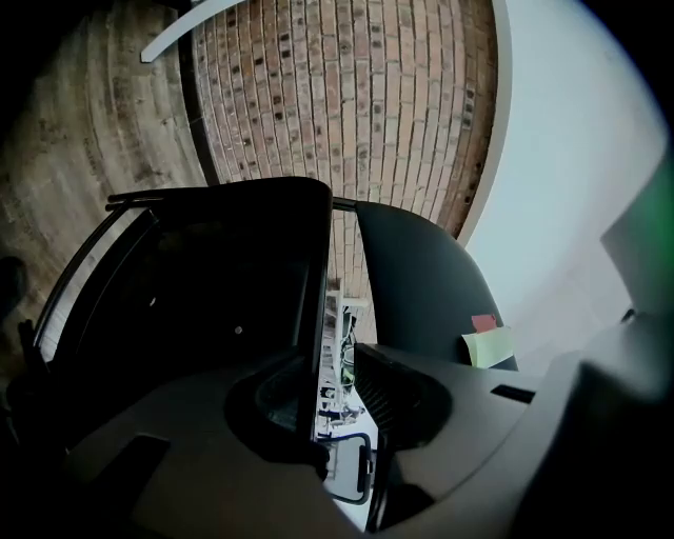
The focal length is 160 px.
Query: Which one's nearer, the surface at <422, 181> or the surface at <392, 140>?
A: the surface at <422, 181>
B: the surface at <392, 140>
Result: B
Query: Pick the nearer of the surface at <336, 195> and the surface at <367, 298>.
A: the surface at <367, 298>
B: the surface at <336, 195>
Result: B
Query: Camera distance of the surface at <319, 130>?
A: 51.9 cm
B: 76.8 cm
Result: A
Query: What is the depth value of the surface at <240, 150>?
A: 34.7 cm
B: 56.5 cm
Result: B
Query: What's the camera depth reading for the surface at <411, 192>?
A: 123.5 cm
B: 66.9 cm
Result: B
